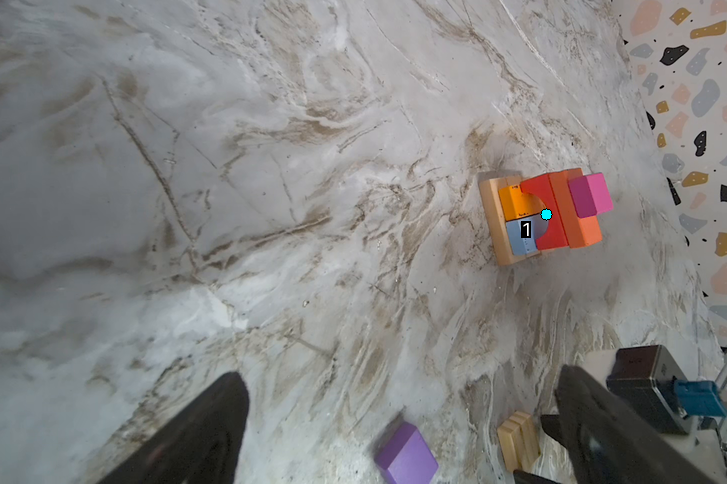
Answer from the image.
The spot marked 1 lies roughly 9.4in from the fingertips.
